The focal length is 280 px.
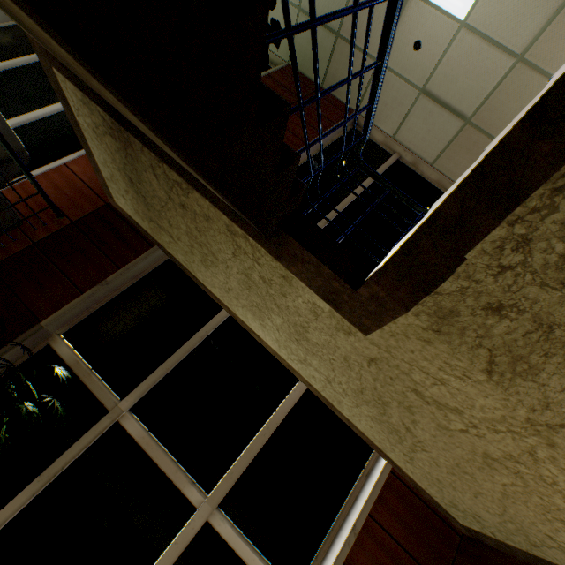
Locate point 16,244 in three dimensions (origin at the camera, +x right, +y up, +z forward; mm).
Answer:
(-3327, 480, 3531)

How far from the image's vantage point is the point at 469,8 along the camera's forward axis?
419 centimetres

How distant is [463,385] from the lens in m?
1.51

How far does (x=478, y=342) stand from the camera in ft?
4.36

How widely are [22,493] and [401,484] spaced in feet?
12.6

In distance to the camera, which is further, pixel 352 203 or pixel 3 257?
pixel 352 203

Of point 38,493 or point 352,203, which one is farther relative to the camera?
point 352,203

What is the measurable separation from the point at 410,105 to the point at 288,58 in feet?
10.0

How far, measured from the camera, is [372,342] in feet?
6.02

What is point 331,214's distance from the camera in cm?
495

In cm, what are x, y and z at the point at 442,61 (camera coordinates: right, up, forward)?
(270, 373, 476)

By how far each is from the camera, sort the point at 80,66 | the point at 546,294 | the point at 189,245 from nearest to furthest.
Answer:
the point at 80,66 < the point at 546,294 < the point at 189,245

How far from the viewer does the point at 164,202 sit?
266 cm

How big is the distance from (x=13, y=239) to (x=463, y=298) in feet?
15.6

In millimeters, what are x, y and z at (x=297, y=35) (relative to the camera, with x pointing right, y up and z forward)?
(329, 5258, 6020)

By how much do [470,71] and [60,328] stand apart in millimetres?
7089

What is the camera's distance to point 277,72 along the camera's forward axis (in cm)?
632

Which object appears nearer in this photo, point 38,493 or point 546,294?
point 546,294

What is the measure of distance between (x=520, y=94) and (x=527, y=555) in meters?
5.86

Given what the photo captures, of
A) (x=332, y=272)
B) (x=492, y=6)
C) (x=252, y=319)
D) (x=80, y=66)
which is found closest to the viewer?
(x=80, y=66)

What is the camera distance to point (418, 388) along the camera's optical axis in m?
1.82

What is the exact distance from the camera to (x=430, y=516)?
313cm

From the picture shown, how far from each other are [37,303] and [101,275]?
2.34ft
